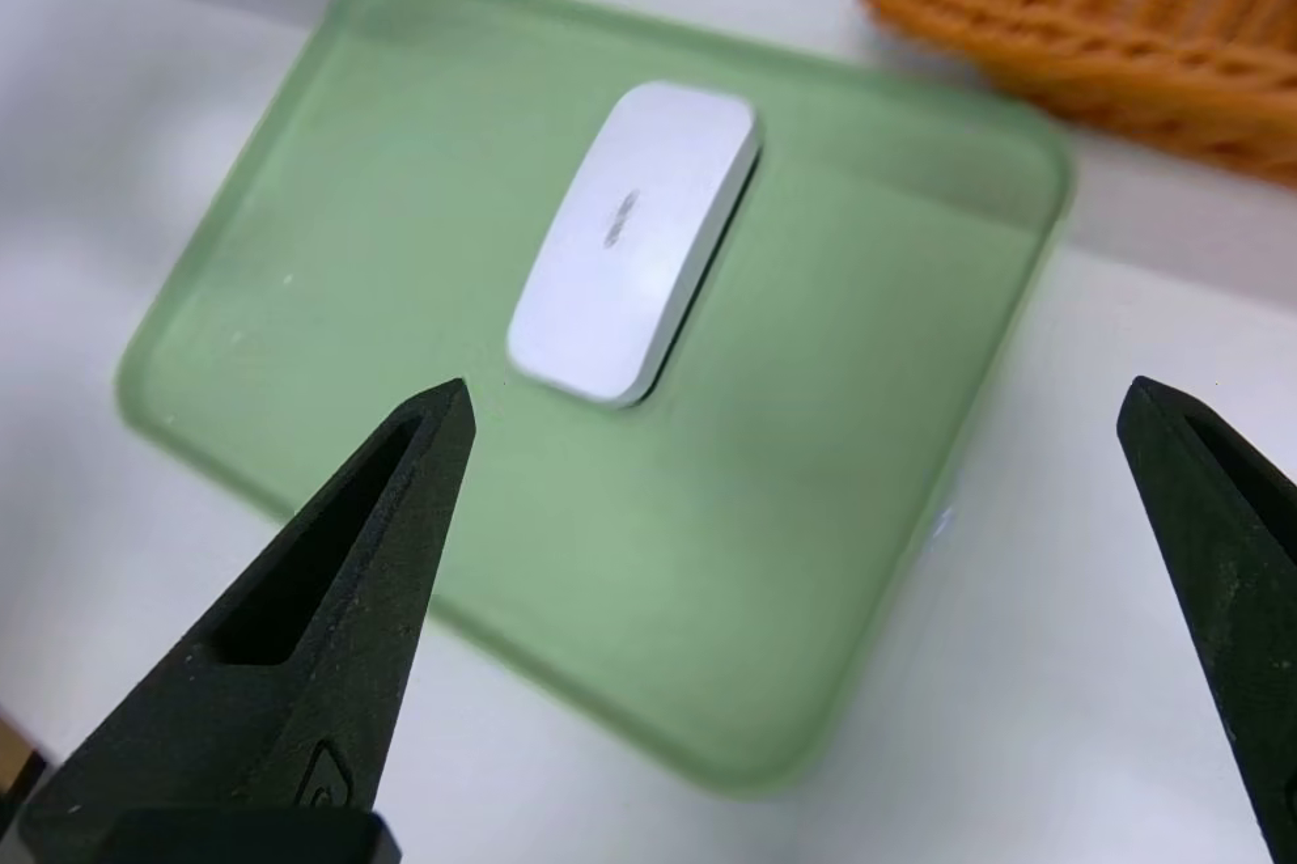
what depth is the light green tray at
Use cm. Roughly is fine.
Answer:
about 32 cm
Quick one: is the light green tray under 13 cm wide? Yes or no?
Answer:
no
